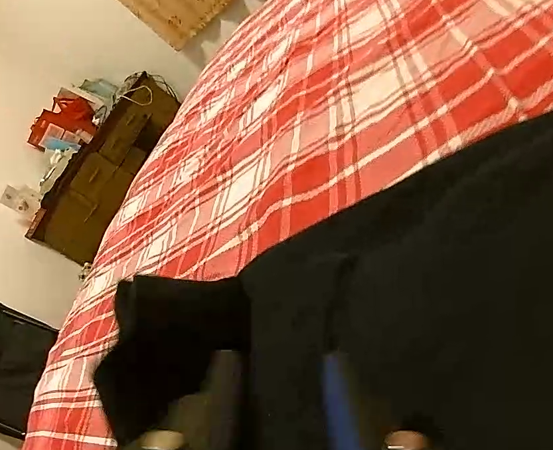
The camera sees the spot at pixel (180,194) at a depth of 0.57 m.
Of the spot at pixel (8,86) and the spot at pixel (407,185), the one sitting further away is the spot at pixel (8,86).
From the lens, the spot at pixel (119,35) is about 2.29 m away.
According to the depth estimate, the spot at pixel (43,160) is 2.25 m from the camera.
